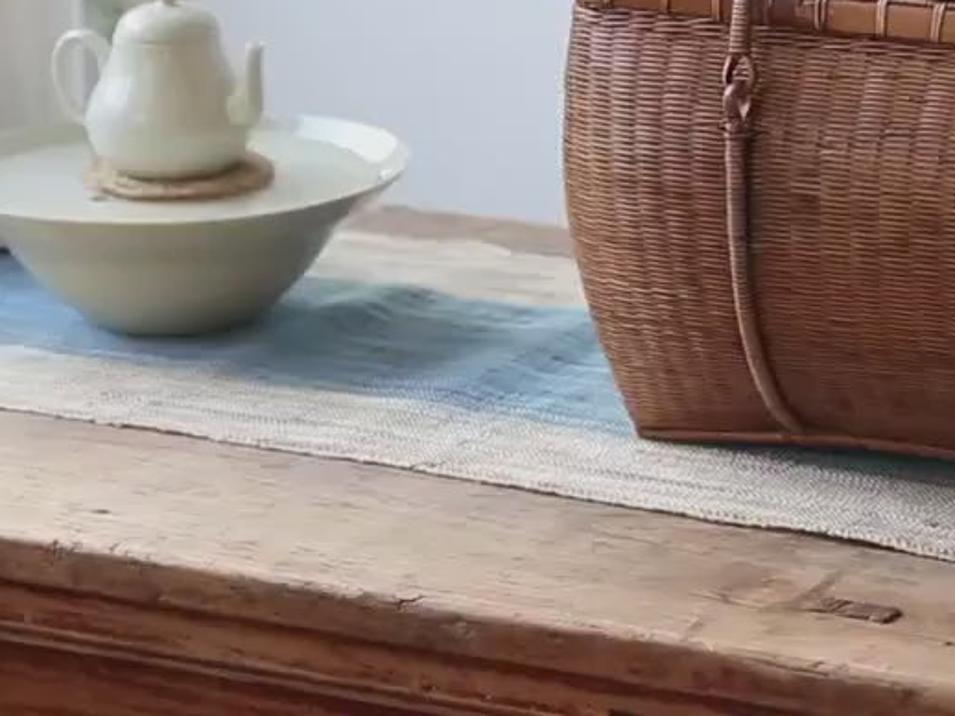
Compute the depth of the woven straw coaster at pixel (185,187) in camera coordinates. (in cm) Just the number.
180.5
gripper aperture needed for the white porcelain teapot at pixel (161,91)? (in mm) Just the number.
81
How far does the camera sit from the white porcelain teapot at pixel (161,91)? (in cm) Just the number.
180.1
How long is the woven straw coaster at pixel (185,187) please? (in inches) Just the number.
2.8
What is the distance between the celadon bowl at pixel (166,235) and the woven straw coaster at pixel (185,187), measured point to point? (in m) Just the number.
0.047
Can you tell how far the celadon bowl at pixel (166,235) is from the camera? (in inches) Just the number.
69.3
